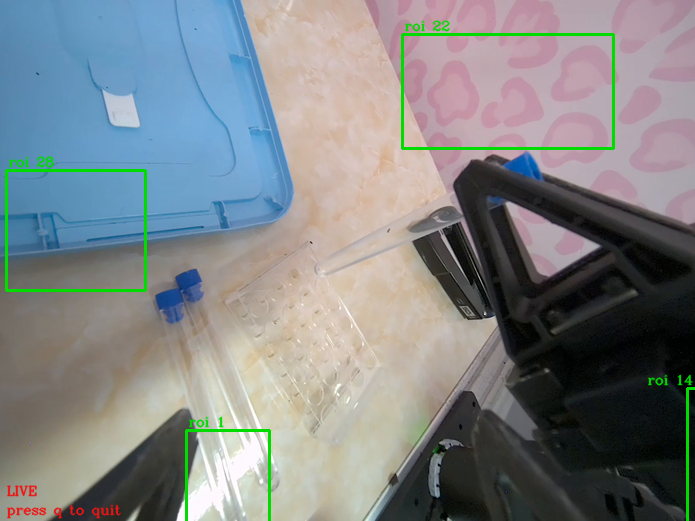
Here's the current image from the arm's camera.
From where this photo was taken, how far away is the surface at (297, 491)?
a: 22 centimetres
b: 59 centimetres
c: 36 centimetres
a

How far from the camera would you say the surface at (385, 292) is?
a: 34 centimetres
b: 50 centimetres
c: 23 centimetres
a

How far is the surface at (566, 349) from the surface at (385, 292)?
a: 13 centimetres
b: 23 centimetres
b

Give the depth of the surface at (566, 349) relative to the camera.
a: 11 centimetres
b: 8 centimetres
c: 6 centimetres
a

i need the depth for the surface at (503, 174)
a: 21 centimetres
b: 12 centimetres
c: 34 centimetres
b

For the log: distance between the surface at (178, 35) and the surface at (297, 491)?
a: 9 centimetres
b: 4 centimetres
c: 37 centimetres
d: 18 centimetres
c

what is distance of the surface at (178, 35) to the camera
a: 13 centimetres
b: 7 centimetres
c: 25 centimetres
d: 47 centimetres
c

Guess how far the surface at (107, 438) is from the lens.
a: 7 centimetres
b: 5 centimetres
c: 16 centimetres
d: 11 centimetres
c

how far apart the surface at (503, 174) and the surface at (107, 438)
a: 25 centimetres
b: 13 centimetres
a

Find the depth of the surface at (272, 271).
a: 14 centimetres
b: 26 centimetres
b

